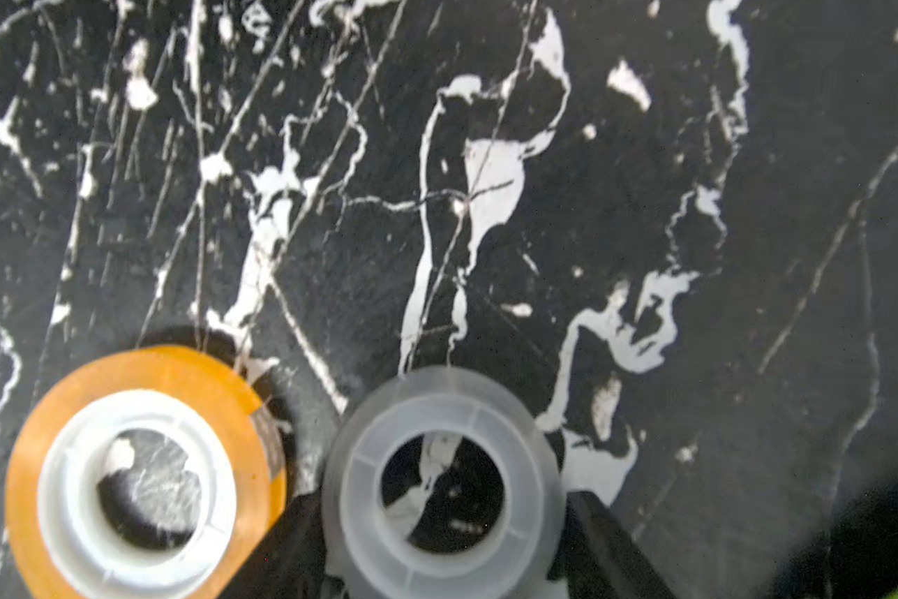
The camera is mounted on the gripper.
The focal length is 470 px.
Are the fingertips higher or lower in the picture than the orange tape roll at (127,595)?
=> Higher
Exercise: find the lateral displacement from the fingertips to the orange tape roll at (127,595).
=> Left: 64 mm
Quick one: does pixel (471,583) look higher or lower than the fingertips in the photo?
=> Lower
